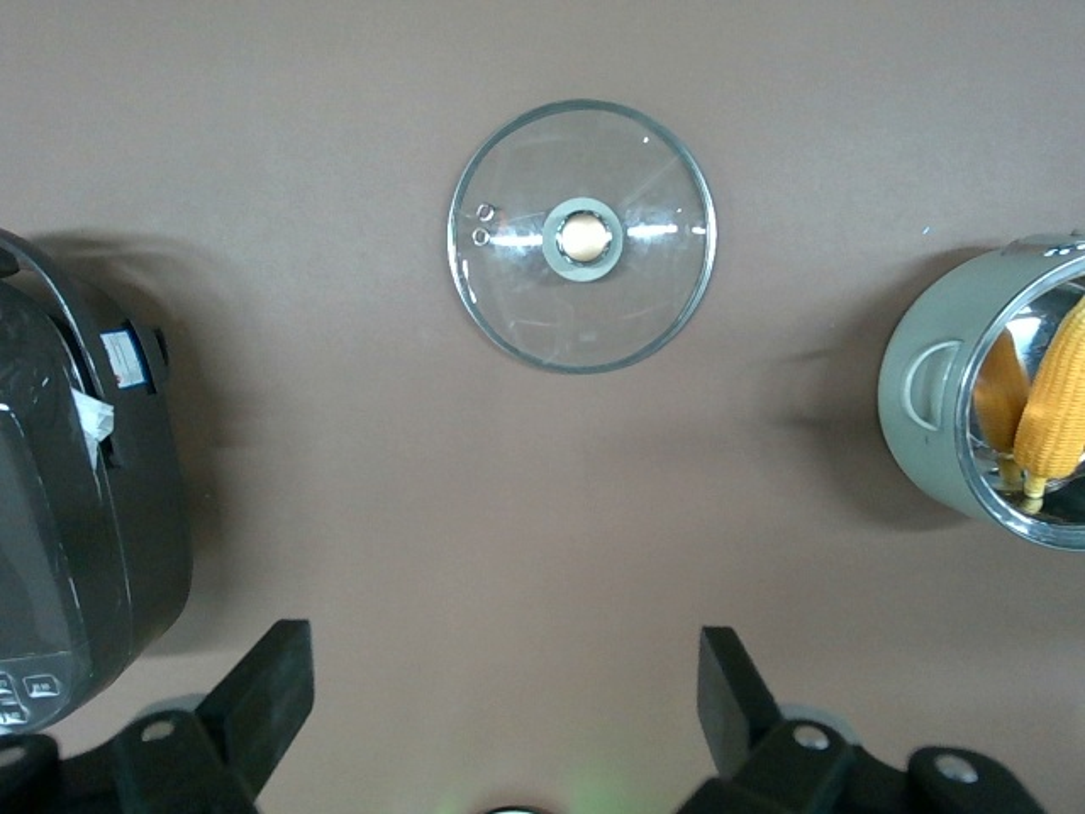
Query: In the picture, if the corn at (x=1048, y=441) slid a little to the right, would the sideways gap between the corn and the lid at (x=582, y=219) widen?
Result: Yes.
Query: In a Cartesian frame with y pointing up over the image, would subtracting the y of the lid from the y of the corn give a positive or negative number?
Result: Negative.
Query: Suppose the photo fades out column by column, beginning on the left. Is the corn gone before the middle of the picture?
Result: No.
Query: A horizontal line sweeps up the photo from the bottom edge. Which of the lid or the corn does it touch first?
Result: The corn.
